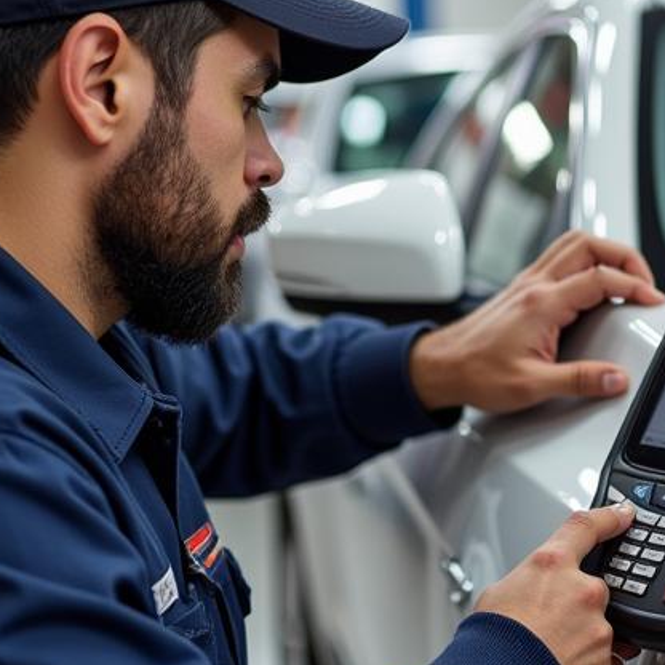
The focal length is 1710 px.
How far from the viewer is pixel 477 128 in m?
2.75

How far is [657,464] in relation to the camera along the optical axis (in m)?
1.22

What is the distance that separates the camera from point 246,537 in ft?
18.5

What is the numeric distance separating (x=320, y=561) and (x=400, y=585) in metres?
0.85

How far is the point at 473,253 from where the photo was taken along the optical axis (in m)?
2.41

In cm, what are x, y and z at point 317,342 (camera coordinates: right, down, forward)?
(-2, 1, 190)

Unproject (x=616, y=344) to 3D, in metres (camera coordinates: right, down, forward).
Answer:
(0.26, 0.01, 1.55)

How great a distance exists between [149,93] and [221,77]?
0.21ft

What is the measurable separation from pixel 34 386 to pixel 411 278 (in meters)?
0.79

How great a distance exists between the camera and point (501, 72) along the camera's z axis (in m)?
2.65

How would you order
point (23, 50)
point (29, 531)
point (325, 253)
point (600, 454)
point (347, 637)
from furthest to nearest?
point (347, 637), point (325, 253), point (600, 454), point (23, 50), point (29, 531)

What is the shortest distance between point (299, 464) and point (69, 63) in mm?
828

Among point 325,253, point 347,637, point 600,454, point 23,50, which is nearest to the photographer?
point 23,50

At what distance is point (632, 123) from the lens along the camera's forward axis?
1935 millimetres

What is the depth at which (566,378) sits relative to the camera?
153cm

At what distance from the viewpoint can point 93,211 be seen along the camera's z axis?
3.92ft

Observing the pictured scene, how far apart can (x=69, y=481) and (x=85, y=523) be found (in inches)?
1.1

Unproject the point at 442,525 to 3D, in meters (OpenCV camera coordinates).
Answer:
(0.11, 0.19, 1.68)

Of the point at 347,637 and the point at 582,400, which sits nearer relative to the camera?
the point at 582,400

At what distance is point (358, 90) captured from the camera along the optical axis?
5.13 m

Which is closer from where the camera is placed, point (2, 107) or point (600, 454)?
point (2, 107)

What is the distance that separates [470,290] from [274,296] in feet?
5.69
